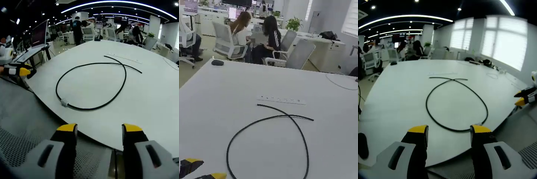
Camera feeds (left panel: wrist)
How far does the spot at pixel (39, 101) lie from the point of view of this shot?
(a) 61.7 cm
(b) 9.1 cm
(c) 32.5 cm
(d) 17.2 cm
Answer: c
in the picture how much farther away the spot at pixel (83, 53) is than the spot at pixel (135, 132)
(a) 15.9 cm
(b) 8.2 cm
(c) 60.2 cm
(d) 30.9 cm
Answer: c
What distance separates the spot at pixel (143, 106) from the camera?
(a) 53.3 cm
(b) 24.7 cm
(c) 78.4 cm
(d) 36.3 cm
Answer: b
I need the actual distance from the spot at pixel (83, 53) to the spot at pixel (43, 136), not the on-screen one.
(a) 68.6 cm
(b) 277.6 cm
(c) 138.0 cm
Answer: a
